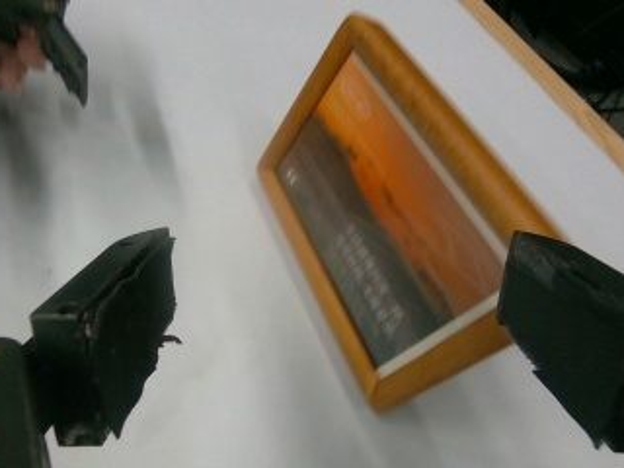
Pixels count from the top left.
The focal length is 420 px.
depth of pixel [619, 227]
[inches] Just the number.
12.2
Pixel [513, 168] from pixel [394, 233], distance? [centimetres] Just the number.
17.5
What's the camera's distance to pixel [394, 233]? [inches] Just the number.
8.0
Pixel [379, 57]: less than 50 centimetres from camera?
yes
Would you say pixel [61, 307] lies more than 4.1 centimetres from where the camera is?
yes
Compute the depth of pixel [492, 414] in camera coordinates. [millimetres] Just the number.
230
